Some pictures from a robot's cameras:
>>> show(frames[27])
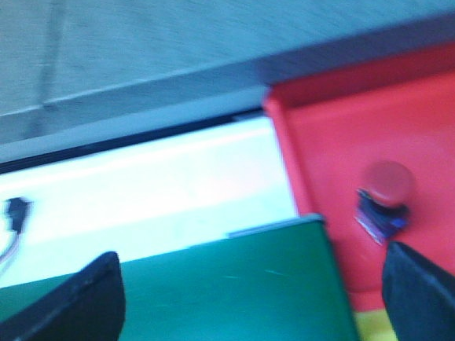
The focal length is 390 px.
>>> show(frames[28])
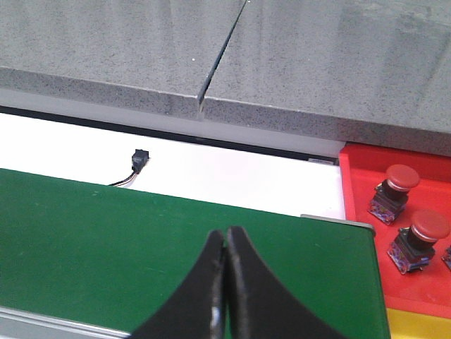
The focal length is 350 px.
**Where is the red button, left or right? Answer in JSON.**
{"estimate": "right"}

